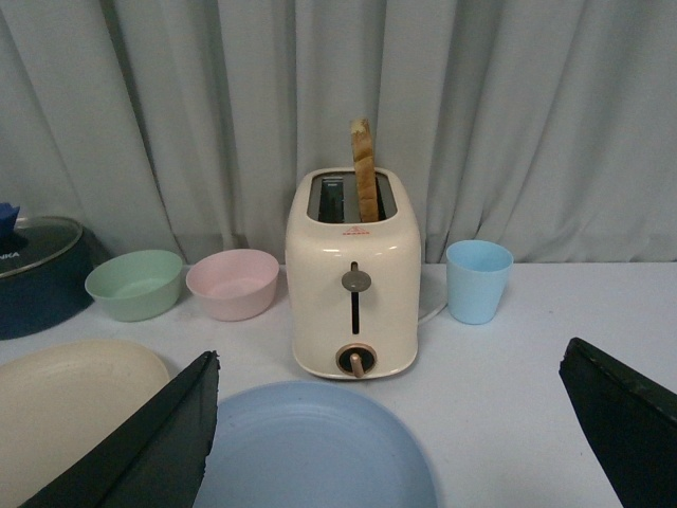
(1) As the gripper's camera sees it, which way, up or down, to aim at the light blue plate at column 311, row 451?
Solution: Down
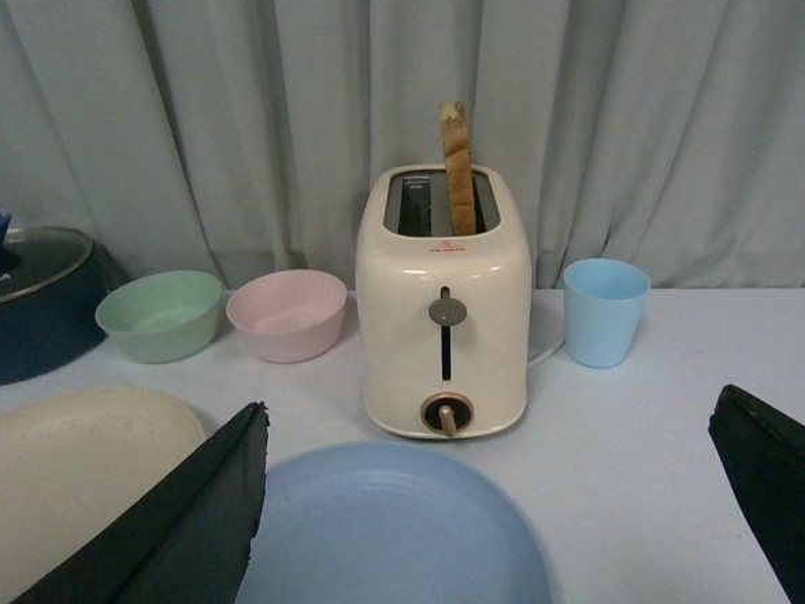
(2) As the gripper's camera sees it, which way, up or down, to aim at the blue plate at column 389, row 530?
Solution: Down
